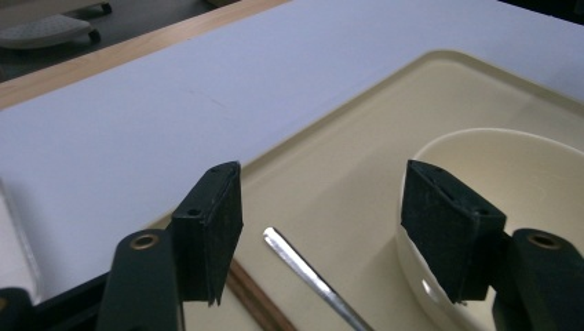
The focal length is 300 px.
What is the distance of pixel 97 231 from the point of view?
0.204 metres

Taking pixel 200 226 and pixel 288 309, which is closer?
pixel 200 226

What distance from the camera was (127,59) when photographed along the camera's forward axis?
0.379 meters

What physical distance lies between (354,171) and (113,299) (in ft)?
0.653

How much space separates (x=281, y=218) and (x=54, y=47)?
191.6cm

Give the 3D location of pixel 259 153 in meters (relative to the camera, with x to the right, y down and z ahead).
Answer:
(-0.027, -0.010, 0.248)

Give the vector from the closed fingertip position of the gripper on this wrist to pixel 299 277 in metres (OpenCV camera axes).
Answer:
(-0.005, 0.060, 0.067)

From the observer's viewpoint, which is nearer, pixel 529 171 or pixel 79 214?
pixel 529 171

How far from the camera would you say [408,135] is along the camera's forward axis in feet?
0.847

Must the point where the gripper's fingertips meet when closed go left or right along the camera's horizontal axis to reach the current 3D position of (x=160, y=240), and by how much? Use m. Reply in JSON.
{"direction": "left", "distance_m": 0.039}

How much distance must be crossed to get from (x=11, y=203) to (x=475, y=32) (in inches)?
19.95

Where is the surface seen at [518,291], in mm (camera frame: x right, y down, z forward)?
(47, 26, 61)

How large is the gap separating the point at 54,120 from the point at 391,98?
1.046 ft

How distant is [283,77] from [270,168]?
0.127 m

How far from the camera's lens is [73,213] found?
0.698 feet

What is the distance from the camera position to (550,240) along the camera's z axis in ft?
0.212

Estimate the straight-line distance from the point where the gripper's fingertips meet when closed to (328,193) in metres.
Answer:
0.108

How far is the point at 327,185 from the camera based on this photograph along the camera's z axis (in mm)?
224

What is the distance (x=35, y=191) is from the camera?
225 millimetres

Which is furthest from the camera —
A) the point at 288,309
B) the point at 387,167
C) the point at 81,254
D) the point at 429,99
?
the point at 429,99

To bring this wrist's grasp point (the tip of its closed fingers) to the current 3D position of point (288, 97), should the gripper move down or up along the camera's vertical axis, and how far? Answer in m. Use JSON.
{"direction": "up", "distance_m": 0.075}

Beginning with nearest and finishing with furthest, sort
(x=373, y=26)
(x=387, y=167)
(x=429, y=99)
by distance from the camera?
1. (x=387, y=167)
2. (x=429, y=99)
3. (x=373, y=26)

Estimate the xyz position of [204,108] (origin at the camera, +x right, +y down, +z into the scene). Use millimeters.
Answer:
(-84, -55, 286)

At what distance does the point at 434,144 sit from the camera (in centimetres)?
16.3

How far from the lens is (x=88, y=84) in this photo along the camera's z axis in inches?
12.21

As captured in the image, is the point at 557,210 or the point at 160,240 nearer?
the point at 160,240

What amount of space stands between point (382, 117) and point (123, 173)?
0.224 m
